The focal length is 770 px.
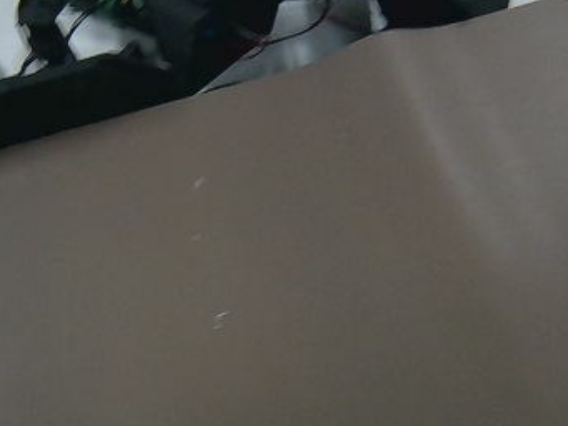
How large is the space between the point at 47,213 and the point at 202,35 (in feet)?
0.59

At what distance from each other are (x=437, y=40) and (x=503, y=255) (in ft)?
0.62

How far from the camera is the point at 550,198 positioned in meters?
0.51

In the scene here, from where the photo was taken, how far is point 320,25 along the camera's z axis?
25.56 inches

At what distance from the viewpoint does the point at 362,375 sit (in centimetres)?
46.1

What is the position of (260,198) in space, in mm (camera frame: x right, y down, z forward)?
(-16, -10, 541)

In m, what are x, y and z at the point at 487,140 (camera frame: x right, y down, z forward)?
(0.139, -0.049, 0.537)

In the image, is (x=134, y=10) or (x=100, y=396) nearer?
(x=100, y=396)

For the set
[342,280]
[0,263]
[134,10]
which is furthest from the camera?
[134,10]

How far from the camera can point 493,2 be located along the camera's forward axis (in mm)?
637

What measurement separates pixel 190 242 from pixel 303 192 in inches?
3.35

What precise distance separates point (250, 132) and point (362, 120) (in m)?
0.08

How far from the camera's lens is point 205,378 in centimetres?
47.6

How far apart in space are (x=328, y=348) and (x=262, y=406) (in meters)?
0.05

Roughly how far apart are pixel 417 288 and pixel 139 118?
254mm

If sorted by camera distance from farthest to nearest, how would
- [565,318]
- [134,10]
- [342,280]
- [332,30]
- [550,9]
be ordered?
[134,10] > [332,30] > [550,9] > [342,280] > [565,318]

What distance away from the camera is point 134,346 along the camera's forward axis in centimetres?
49.5

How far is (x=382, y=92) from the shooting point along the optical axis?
0.57 m

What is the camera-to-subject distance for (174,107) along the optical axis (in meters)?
0.60

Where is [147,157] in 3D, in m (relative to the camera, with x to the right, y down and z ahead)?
(-0.101, -0.041, 0.578)

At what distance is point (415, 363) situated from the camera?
0.46 metres
